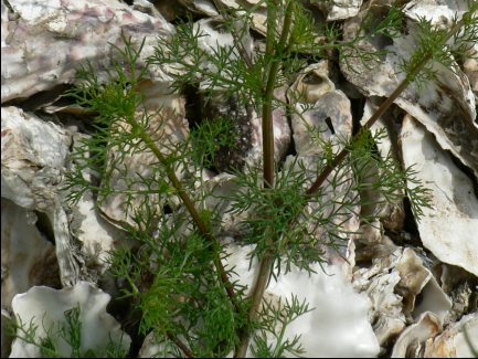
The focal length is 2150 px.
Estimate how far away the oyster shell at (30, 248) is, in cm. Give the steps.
Edge pixels: (9, 200), (8, 311)
Real size ~ 4.7 cm
Size in the image = sqrt((9 - 8)**2 + (311 - 200)**2) = 111 px
Distance from the camera = focal length * real size / size in the image = 2150 * 4.7 / 111 = 91.0 cm
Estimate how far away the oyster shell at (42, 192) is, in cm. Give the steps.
Edge pixels: (52, 122), (63, 286)
Real size ~ 6.9 cm
Size in the image = sqrt((63 - 52)**2 + (286 - 122)**2) = 164 px
Distance from the camera = focal length * real size / size in the image = 2150 * 6.9 / 164 = 90.5 cm
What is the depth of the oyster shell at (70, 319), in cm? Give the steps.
Edge pixels: (12, 342), (130, 342)
Real size ~ 4.9 cm
Size in the image = 130 - 12 = 118 px
Distance from the camera = focal length * real size / size in the image = 2150 * 4.9 / 118 = 89.3 cm
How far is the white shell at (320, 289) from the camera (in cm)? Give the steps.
Edge pixels: (228, 249), (377, 355)
Real size ~ 7.7 cm
Size in the image = sqrt((377 - 228)**2 + (355 - 249)**2) = 183 px
Distance from the camera = focal length * real size / size in the image = 2150 * 7.7 / 183 = 90.5 cm
